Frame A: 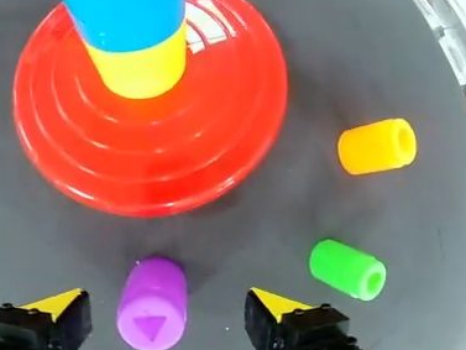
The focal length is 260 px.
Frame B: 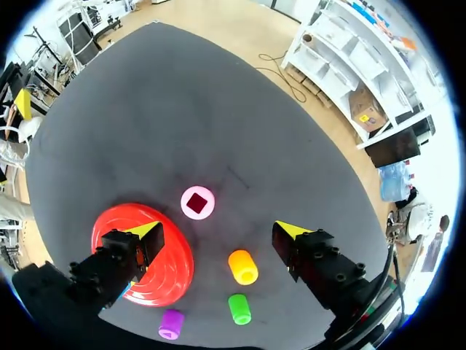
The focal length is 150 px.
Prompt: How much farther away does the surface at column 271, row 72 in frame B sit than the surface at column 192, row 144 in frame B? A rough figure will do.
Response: 86 cm.

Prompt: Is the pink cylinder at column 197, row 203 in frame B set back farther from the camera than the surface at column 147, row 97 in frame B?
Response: No.

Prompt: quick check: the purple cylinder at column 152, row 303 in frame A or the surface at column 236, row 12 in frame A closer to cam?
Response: The purple cylinder at column 152, row 303 in frame A.

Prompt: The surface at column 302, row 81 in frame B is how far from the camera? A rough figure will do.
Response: 107 cm.

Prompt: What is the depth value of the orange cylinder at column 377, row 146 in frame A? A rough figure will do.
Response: 14 cm.

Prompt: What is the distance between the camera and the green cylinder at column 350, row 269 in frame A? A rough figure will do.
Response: 13 cm.

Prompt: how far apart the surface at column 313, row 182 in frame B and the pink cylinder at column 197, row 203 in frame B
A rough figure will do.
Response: 18 cm.

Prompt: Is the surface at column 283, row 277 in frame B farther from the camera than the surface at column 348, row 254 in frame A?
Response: Yes.

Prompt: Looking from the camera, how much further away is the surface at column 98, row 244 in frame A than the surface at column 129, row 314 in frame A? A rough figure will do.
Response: 5 cm.

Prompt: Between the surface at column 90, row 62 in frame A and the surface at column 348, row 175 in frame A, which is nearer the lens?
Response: The surface at column 90, row 62 in frame A.

